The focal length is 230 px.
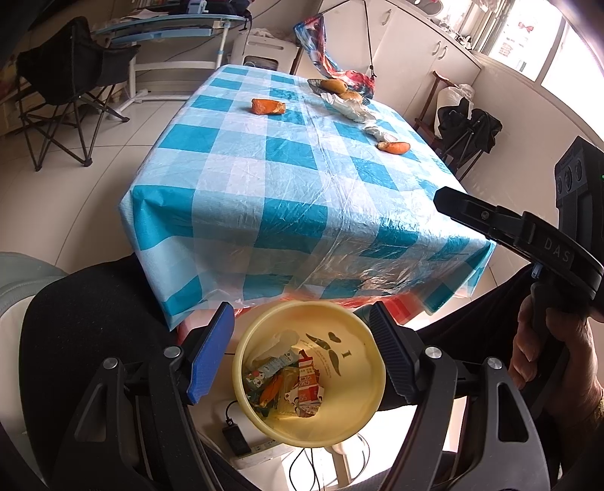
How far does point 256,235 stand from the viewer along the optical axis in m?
0.19

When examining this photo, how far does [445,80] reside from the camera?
39.67 inches

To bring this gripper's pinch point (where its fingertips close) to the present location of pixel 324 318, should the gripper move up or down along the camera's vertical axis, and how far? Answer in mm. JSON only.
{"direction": "down", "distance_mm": 84}

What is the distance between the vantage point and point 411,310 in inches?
16.01

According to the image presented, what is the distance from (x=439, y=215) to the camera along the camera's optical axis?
25.6 cm

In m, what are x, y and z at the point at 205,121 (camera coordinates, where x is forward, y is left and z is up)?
(0.232, 0.113, 0.147)

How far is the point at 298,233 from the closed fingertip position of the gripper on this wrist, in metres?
0.08

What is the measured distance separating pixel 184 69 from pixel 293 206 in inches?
62.45

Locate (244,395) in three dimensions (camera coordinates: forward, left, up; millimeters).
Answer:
(227, 65, -176)

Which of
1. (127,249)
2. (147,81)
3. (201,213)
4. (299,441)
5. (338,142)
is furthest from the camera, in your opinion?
(147,81)

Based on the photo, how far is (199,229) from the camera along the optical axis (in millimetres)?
176

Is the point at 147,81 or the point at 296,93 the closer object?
the point at 296,93

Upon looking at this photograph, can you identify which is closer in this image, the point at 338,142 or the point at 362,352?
the point at 338,142

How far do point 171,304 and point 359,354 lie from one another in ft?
0.97

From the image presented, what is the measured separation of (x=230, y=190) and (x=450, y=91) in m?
1.59

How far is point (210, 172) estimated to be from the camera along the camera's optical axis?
180 millimetres

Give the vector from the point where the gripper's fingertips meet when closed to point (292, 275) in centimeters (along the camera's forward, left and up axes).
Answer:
(12.6, 0.8, 0.1)

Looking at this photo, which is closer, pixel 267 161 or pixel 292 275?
pixel 267 161

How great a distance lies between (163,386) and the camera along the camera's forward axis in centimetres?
5.3

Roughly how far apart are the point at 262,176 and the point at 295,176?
0.03 metres

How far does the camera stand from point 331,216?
19.4 centimetres

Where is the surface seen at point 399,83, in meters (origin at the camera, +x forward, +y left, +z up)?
(1.113, -0.633, 1.029)

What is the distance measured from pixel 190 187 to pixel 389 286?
0.29m

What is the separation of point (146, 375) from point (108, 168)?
1.00 metres

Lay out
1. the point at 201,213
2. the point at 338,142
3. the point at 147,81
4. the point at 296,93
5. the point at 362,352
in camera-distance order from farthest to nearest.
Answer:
1. the point at 147,81
2. the point at 296,93
3. the point at 362,352
4. the point at 338,142
5. the point at 201,213

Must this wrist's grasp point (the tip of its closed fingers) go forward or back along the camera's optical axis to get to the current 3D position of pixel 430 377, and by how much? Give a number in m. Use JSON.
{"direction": "back", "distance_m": 0.071}

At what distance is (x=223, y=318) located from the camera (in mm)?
104
